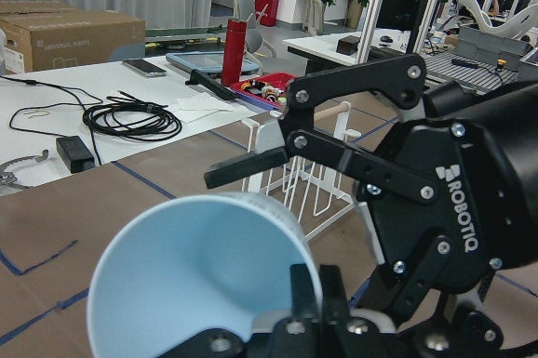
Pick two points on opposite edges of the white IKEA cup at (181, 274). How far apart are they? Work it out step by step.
Physical size: about 8.0 cm
Edge pixels: (89, 290), (309, 252)
Size in the image = sqrt((309 - 89)^2 + (290 - 252)^2) = 223 px
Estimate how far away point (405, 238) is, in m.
0.189
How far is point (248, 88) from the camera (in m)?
1.406
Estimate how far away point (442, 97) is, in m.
0.206
